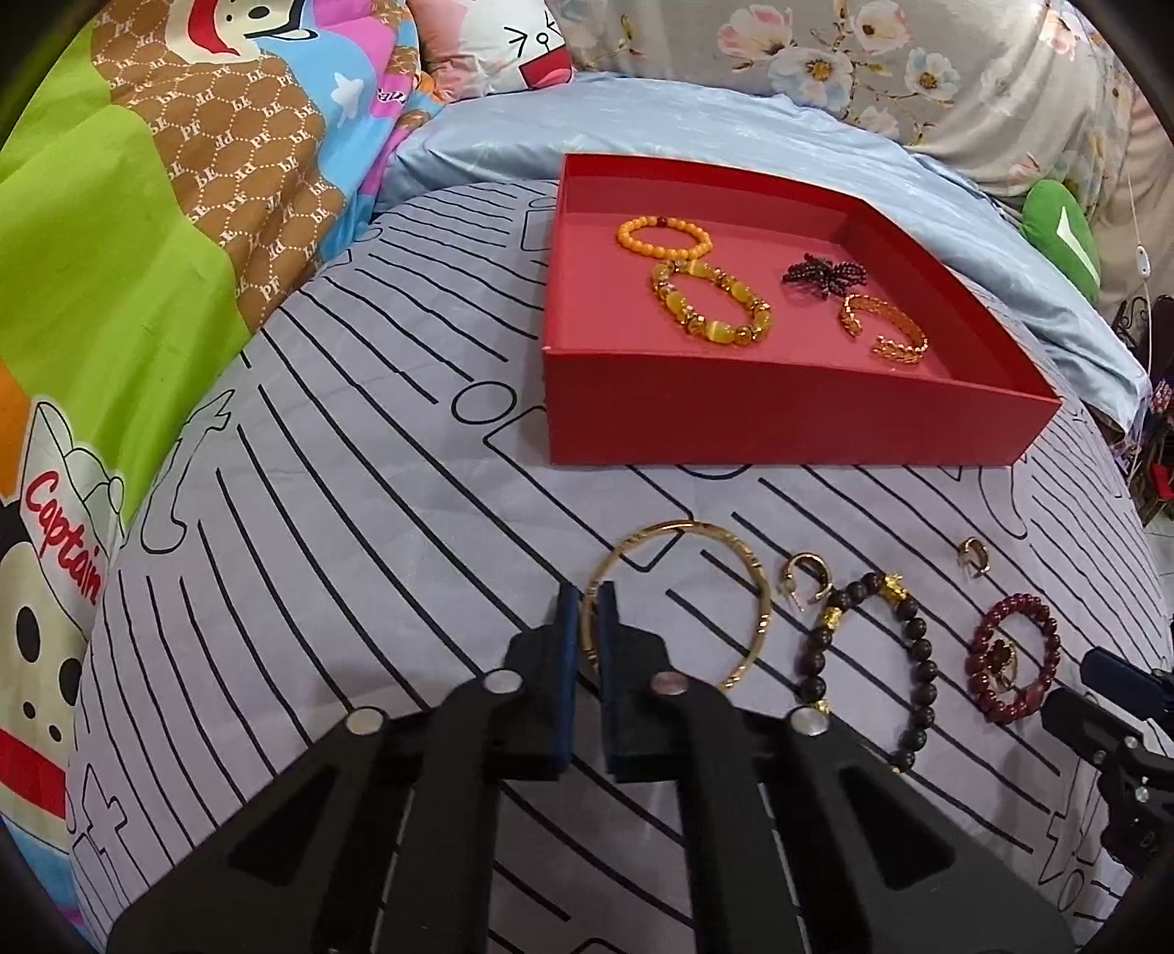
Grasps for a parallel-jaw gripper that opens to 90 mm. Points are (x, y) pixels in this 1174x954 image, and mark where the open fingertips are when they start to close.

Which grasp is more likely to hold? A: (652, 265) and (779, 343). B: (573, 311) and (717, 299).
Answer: A

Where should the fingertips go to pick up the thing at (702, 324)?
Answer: [[641, 313], [774, 301]]

